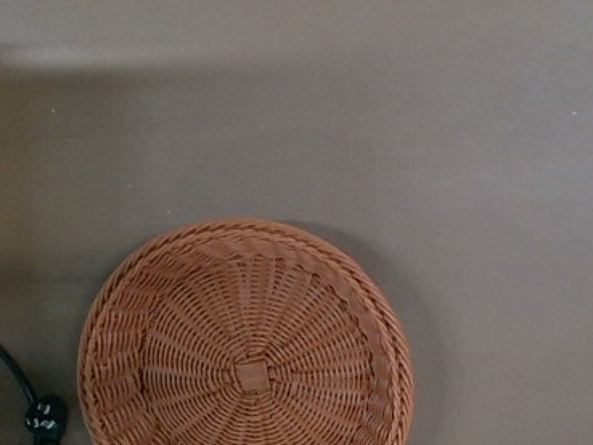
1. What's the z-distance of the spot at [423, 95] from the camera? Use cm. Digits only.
54.5
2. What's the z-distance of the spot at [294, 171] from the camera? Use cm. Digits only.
57.0
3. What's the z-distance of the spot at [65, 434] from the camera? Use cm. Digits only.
63.0
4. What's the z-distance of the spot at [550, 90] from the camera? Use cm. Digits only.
52.4
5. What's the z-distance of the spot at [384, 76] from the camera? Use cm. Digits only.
55.0
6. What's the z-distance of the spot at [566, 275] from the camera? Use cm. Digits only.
53.0
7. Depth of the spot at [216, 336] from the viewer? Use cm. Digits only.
58.3
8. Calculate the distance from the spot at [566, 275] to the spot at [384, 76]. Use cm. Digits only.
23.8
